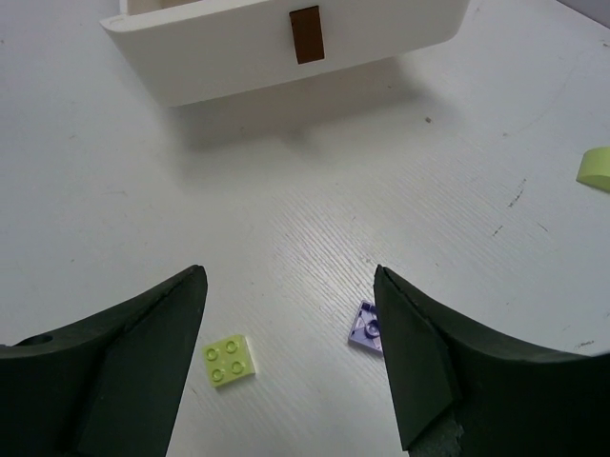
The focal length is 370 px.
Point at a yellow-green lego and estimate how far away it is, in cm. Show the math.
Pixel: (227, 357)
Edges: (207, 367), (249, 353)
Size in pixels = sqrt((249 - 207)**2 + (367 - 353)**2) = 44 px
Real size ~ 3.4 cm
Depth = focal length * real size / size in pixels = 370 * 3.4 / 44 = 28.6 cm
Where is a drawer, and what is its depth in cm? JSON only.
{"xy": [204, 49], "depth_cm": 26.5}
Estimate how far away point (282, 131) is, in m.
0.379
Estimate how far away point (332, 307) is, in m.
0.312
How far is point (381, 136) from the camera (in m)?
0.366
